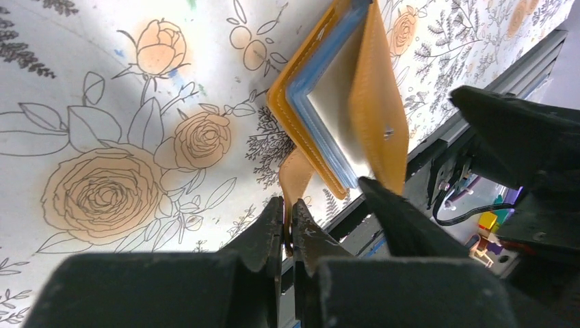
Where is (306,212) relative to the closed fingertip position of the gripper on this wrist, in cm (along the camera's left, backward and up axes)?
(-0.8, 3.0, 0.0)

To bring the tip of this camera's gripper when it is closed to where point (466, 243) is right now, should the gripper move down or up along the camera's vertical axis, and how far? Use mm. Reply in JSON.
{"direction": "down", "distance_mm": 160}

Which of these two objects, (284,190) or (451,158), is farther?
(451,158)

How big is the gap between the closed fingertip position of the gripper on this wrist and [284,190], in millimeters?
13

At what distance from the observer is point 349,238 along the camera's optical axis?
0.260 m

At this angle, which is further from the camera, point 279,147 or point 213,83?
point 279,147

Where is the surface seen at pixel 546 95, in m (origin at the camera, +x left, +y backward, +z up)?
(-0.486, -0.553, 0.137)

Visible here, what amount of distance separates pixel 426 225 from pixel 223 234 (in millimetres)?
100

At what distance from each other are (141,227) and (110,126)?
46 millimetres

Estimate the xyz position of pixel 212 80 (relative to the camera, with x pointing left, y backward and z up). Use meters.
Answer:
(0.032, -0.117, 0.034)

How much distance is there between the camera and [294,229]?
10.1 cm

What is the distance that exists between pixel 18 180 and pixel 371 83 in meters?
0.144

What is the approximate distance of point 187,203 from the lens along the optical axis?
0.438 ft

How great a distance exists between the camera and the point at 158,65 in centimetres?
10.2

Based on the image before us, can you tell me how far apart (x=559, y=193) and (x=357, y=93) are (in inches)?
5.11

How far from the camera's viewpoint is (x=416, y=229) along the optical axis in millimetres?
121

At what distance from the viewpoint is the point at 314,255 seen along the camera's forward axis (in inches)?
3.03

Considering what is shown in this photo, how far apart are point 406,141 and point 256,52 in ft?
0.371

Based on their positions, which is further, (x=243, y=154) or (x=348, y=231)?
(x=348, y=231)

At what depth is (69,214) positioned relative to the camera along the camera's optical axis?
103mm

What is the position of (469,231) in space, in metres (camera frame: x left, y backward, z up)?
(-0.394, -0.645, -0.144)

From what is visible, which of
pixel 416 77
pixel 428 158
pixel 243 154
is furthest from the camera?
pixel 428 158

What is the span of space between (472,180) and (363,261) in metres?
0.478

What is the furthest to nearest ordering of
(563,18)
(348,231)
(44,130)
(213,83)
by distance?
(563,18)
(348,231)
(213,83)
(44,130)

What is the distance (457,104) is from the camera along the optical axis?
173 millimetres

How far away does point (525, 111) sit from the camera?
14.7 cm

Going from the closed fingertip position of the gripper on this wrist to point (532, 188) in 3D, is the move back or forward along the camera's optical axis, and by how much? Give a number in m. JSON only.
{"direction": "forward", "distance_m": 0.024}
